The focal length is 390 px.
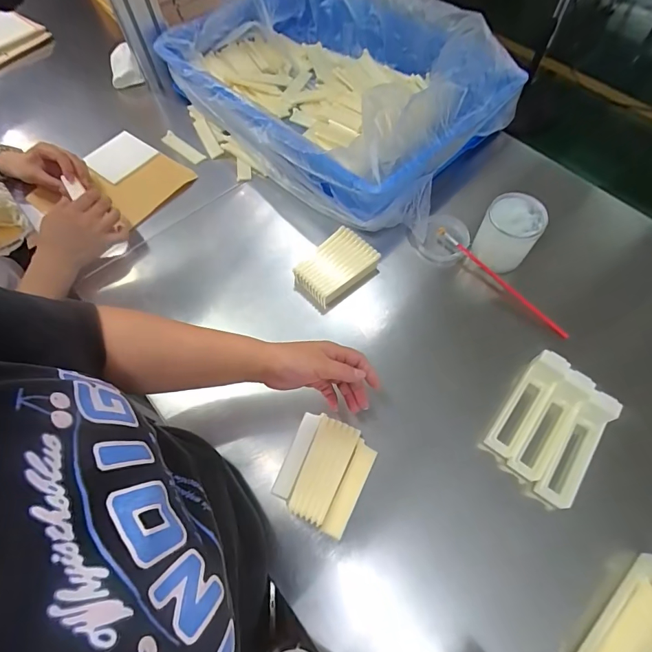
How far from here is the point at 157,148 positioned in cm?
79.6

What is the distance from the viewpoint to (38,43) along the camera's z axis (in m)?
0.971

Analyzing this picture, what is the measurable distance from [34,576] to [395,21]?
1013 mm

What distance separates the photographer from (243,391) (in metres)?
0.620

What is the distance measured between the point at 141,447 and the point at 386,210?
20.14 inches

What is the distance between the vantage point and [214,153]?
31.15 inches

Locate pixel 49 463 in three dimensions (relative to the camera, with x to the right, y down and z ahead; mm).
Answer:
(-153, 76, 218)

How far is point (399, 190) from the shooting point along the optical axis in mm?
620

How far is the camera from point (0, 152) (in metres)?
0.714

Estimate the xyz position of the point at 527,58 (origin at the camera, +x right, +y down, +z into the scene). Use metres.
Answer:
(1.042, -1.388, 2.037)

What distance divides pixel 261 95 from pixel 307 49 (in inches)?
7.34

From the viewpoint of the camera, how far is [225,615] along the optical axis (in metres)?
0.242

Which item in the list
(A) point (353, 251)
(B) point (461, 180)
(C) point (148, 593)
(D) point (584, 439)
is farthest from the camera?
(B) point (461, 180)

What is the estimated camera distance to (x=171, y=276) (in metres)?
0.797

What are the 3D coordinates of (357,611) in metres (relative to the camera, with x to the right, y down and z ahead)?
(0.072, 0.644, 0.886)

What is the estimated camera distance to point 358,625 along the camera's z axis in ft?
2.848

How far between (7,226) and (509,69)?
4.561 feet

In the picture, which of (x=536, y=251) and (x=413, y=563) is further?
(x=536, y=251)

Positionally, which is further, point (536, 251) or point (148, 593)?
point (536, 251)

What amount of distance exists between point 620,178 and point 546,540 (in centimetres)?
168.4

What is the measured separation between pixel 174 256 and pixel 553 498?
73.2 centimetres

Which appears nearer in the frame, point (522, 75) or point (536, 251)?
point (522, 75)

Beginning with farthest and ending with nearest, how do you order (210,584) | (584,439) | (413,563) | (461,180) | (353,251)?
(413,563)
(461,180)
(353,251)
(584,439)
(210,584)
